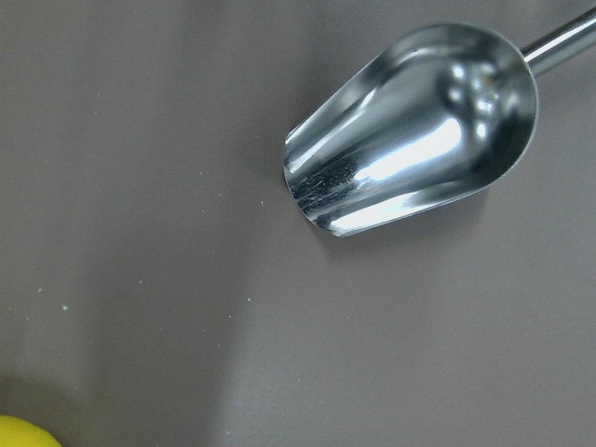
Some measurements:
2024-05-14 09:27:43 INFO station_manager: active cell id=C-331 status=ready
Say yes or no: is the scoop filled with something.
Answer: No, the scoop is empty.
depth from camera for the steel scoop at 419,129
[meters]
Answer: 0.260
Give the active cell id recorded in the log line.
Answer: The active cell id is C-331.
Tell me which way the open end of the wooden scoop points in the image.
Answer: The scoop is shiny metal rather than wooden, and its open end points toward the lower left.
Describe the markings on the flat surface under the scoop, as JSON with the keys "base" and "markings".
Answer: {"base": "plain grey-brown", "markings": "scattered small pale specks"}
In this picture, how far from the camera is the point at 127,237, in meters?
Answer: 0.278
